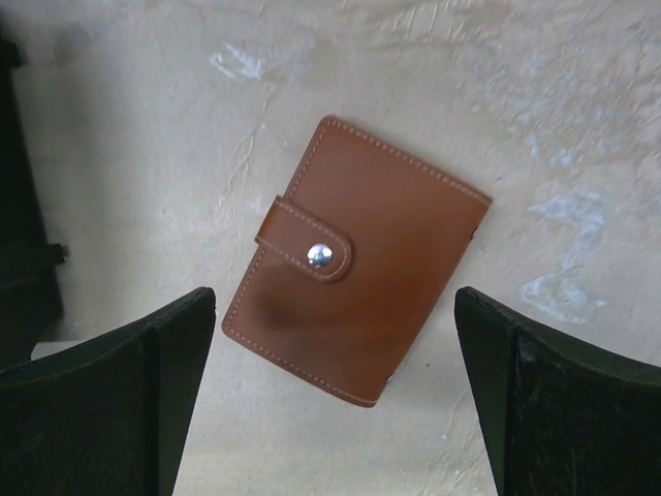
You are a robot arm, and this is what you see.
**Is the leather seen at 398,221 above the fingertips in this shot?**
yes

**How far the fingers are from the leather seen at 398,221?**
about 4.4 centimeters

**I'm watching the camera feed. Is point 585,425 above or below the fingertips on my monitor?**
below

